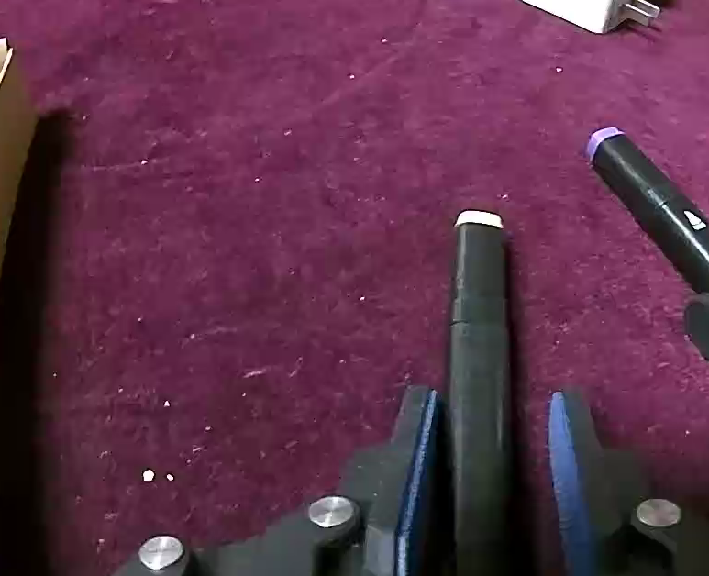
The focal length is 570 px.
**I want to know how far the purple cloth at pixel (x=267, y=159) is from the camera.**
Maybe 17.9cm.

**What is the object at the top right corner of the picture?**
It is a white object with metal prongs, which looks like a plug-in power adapter.

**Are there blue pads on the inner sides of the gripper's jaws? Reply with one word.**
Yes

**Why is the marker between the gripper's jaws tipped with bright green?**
The end of that marker is not green; it is a pale cream or white colour.

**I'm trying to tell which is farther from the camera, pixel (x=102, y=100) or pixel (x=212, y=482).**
Pixel (x=102, y=100) is further.

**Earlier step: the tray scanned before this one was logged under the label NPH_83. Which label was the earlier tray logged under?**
The earlier tray was logged under the label NPH_83.

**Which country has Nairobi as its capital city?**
Kenya

